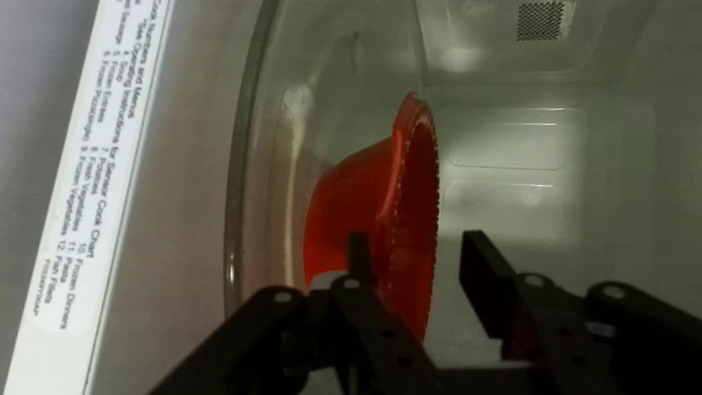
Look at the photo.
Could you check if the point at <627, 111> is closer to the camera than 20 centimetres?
No.
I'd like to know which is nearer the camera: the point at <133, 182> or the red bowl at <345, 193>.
point at <133, 182>
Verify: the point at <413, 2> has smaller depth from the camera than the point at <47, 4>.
No.
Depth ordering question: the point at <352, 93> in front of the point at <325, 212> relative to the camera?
No.
